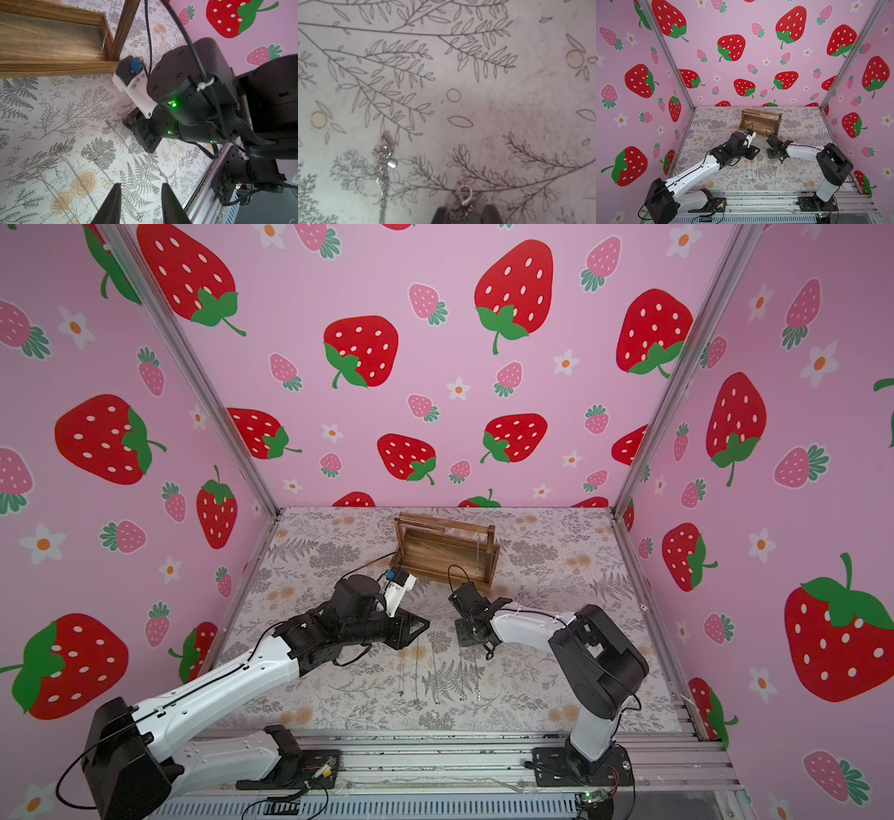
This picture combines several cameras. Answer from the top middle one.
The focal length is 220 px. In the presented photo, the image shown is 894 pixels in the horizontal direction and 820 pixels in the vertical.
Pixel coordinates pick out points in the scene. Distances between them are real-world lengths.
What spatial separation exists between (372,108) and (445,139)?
0.04 meters

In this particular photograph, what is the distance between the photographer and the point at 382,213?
10.5 centimetres

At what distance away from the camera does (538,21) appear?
0.09 m

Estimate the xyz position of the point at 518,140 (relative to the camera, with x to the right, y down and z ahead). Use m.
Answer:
(0.033, 0.012, 0.101)

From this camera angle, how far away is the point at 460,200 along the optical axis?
104mm

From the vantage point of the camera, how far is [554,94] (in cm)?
9.8

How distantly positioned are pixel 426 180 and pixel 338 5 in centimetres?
8.1

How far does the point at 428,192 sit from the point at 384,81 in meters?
0.05

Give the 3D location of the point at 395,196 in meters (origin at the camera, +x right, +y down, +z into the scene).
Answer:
(-0.023, 0.035, 0.104)

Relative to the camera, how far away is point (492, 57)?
9.7 centimetres

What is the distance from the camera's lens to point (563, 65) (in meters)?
0.10

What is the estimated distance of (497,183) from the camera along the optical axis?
0.10 meters

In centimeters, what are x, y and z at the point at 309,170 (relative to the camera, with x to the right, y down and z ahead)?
(-6.0, 2.3, 10.4)

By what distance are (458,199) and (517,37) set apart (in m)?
0.07

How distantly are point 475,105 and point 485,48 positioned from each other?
0.080 feet

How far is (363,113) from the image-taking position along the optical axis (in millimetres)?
100

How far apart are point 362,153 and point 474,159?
0.164 feet

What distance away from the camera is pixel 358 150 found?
0.336ft
